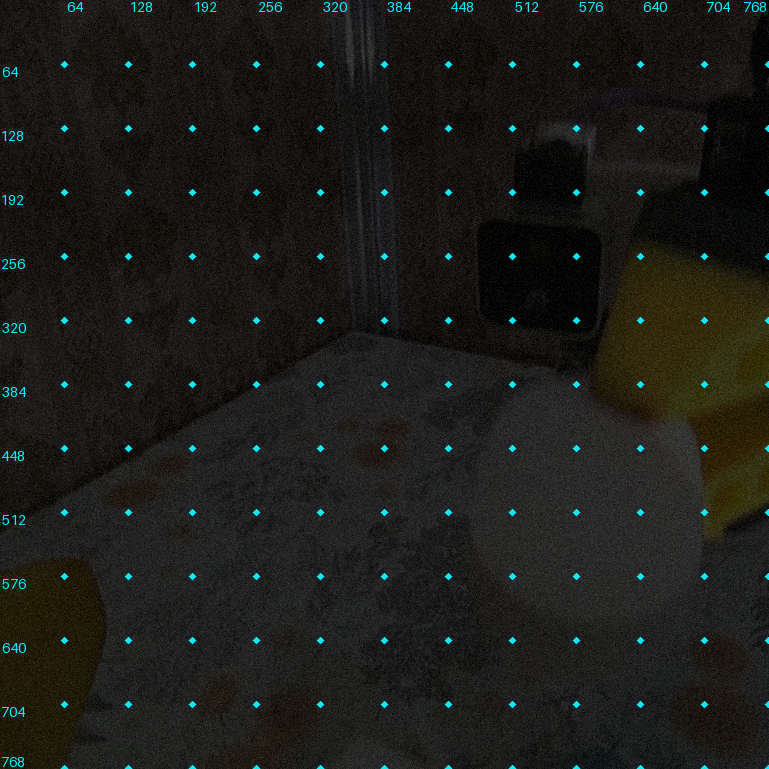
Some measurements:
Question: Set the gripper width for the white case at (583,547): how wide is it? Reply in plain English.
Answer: It's about 0.039 metres across.

